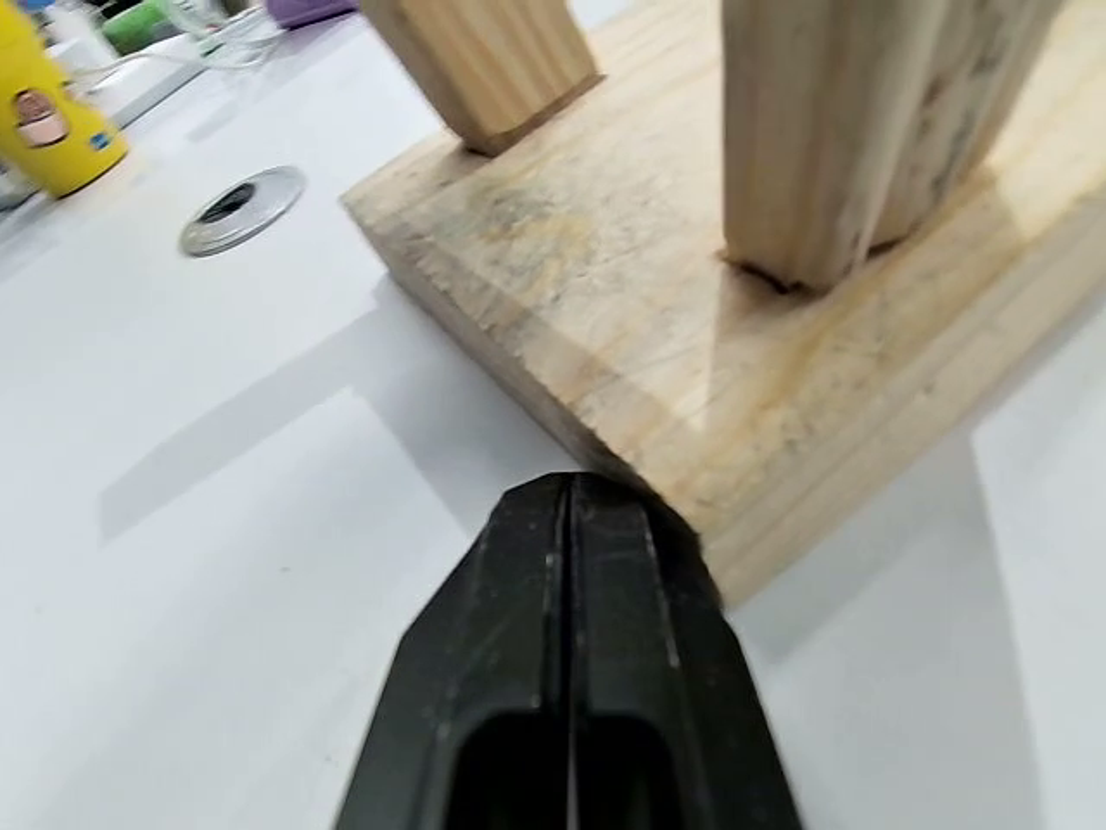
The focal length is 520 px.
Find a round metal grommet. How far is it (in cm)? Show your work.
Location: (242, 210)
Opposite edges: (183, 251), (300, 173)
Size in pixels = sqrt((300 - 183)^2 + (251 - 173)^2) = 141 px
Physical size ≈ 6.0 cm
Depth = focal length * physical size / size in pixels = 520 * 6.0 / 141 = 22.1 cm
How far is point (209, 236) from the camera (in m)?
0.224
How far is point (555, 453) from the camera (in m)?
0.105
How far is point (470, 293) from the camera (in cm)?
10.3
